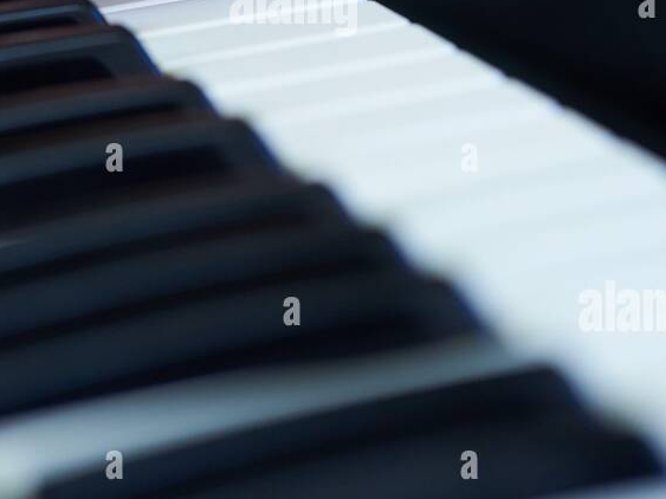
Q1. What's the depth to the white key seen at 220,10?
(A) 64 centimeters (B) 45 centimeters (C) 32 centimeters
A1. B

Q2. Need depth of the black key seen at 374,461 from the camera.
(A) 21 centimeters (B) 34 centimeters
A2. B

